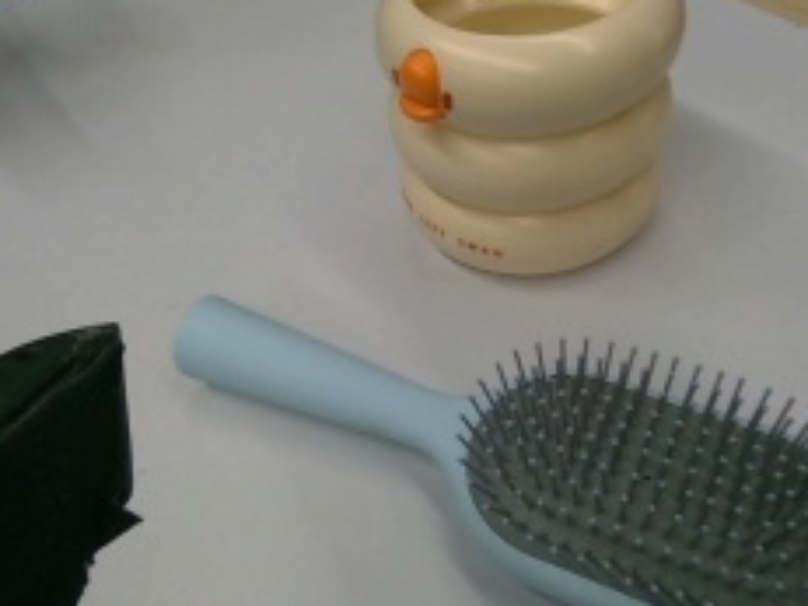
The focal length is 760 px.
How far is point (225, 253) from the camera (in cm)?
32.3
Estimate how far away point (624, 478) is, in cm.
20.6
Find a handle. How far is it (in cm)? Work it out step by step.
Position in the image: (239, 352)
Edges: (306, 413), (333, 349)
Size in the image = √((333 − 306)² + (413 − 349)²) = 69 px
Actual size ≈ 2.3 cm
Distance from the camera = focal length × actual size ÷ size in the image = 760 × 2.3 ÷ 69 = 25.3 cm
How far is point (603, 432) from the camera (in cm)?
21.6
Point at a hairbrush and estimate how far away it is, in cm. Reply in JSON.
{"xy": [673, 513], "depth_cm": 19.7}
